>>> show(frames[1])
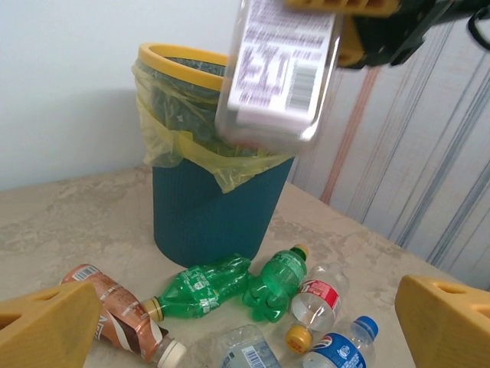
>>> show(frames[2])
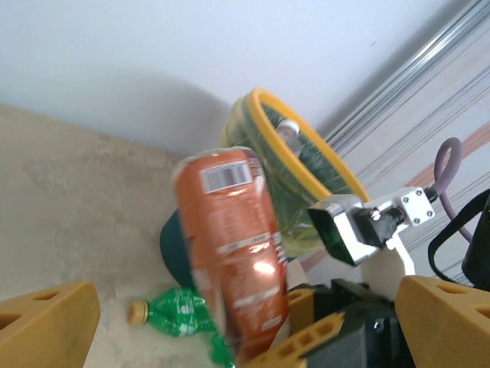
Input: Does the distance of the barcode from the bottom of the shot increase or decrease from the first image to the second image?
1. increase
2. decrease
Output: 2
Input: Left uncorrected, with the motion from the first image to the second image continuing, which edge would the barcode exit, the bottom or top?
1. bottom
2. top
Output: 1
